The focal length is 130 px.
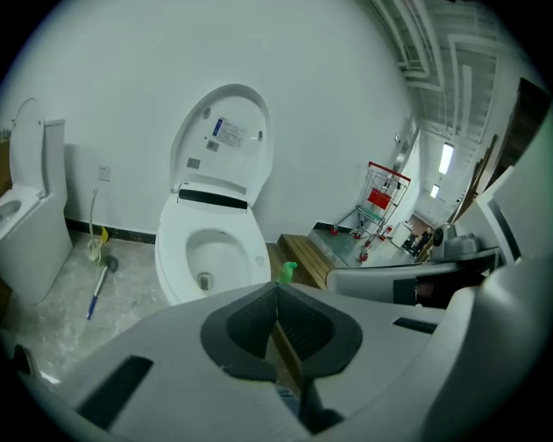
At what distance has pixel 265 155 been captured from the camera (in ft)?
1.932

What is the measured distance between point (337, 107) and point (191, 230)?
1.121 meters

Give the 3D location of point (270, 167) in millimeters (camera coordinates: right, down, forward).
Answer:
(-28, -248, 585)

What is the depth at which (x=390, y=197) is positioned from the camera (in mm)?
1079

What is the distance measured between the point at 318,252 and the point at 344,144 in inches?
36.86

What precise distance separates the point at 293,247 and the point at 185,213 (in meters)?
0.812

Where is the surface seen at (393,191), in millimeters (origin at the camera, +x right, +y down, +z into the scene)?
(1234, -308, 1119)

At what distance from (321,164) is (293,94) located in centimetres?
50.9

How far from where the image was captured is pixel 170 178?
1.354ft

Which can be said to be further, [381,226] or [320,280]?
[381,226]

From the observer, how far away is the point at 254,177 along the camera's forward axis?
2.050 ft

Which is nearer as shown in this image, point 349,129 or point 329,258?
point 349,129

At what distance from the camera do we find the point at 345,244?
1366 mm

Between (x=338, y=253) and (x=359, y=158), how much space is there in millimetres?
901

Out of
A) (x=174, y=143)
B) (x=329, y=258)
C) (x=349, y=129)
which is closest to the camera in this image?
(x=174, y=143)

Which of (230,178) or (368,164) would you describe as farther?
(368,164)

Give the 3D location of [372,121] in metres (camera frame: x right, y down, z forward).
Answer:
(0.883, -0.905, 0.869)

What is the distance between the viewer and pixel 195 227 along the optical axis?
1.414ft

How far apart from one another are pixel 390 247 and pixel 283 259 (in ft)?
10.313

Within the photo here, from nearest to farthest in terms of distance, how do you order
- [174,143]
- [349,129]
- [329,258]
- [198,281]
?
[174,143] < [198,281] < [349,129] < [329,258]

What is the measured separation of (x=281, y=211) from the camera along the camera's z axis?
994 millimetres

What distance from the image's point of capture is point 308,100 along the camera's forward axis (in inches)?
23.62

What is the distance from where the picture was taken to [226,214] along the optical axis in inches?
21.07
